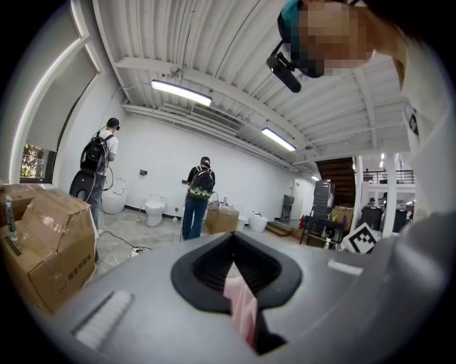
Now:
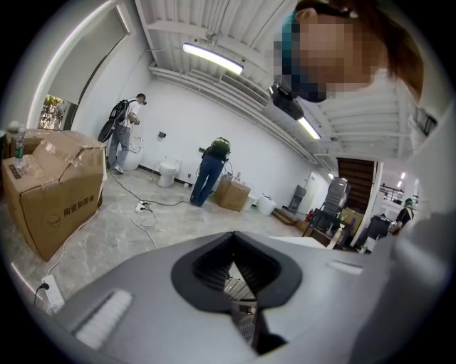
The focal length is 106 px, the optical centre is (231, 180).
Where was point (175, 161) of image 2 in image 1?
[160, 198]
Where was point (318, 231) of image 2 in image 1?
[313, 236]
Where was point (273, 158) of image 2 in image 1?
[255, 175]
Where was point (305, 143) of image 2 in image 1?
[282, 155]
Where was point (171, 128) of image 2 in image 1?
[151, 164]
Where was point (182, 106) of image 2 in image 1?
[159, 141]
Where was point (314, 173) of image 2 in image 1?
[298, 179]
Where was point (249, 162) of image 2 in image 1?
[232, 185]
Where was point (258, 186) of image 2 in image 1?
[247, 205]
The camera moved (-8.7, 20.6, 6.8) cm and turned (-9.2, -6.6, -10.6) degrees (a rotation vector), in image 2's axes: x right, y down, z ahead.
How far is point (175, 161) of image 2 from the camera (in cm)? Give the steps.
Match in image 1: (160, 198)
Lens distortion: too large to triangulate
Estimated depth ≈ 228.3 cm
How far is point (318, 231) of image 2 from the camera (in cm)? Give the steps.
Match in image 1: (313, 236)
Lens distortion: too large to triangulate
Estimated depth ≈ 206.7 cm
